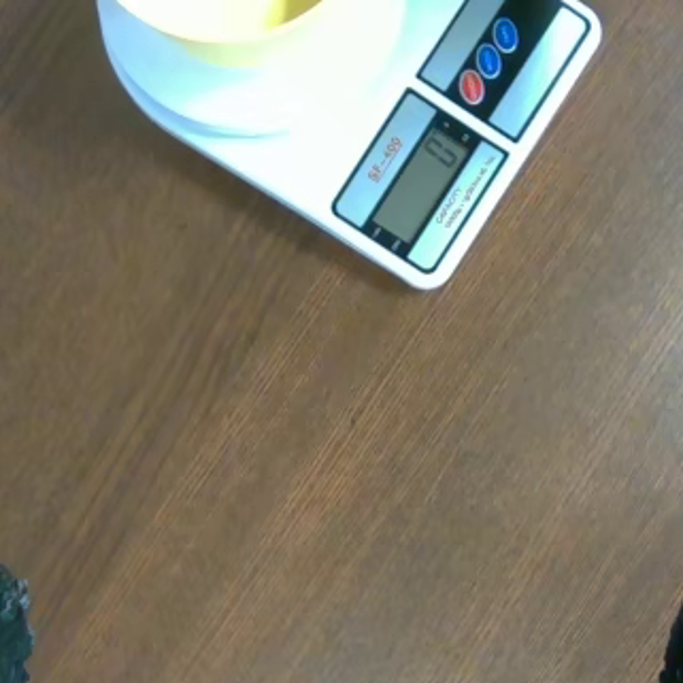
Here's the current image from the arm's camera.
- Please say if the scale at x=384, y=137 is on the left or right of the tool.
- Right.
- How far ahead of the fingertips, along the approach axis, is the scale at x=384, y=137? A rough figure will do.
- 0.26 metres.
